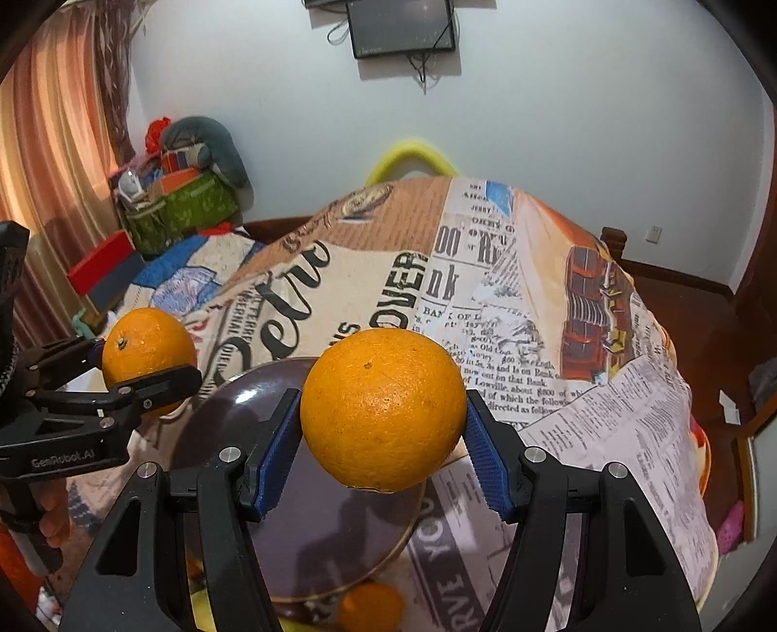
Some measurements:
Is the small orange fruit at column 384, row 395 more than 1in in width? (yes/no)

yes

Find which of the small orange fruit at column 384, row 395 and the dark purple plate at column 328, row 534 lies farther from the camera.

the dark purple plate

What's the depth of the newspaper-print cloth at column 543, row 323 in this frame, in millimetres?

278mm

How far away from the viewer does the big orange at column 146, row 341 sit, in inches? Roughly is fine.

5in

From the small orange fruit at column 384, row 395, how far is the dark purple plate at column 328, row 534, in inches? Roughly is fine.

5in

